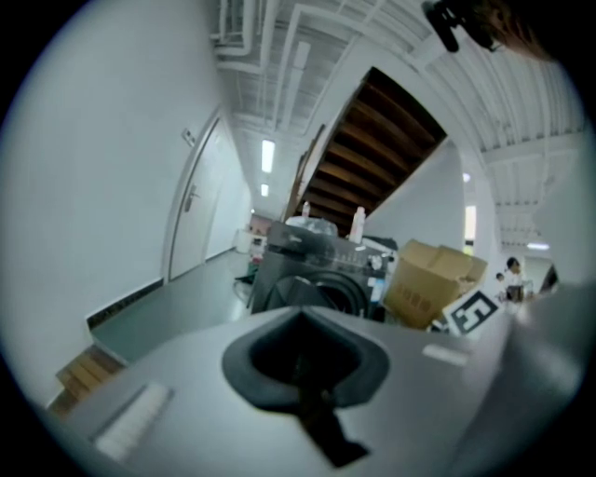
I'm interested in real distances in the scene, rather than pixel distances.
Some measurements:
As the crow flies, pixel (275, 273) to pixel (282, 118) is two hundred one centimetres.
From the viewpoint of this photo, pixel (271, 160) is two hundred fifty-two centimetres away.
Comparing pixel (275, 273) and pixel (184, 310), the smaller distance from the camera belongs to pixel (275, 273).
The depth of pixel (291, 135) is one hundred ninety-eight centimetres.
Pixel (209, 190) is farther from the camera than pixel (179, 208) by fifty-eight centimetres.
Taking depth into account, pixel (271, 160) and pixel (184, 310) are two hundred seventy-two centimetres apart.
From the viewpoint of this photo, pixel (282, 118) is one hundred fifty-two centimetres away.
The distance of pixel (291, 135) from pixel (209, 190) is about one hundred fifty-four centimetres.
